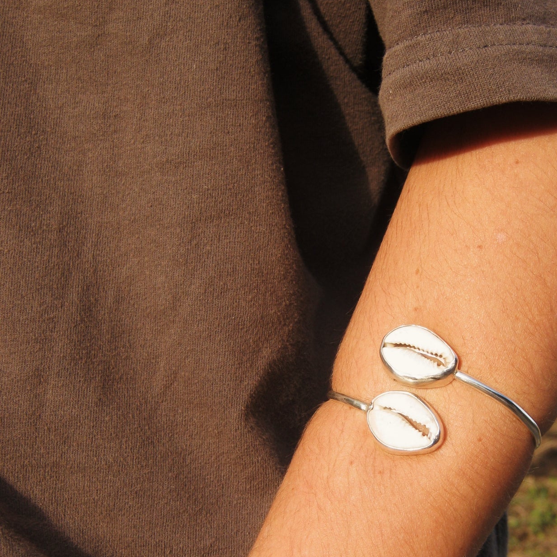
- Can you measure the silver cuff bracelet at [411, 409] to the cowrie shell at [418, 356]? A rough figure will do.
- about 18 mm
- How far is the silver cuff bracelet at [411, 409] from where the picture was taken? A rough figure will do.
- about 311 mm
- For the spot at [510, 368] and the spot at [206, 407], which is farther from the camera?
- the spot at [206, 407]
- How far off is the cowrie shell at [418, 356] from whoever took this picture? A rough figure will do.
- about 310 mm
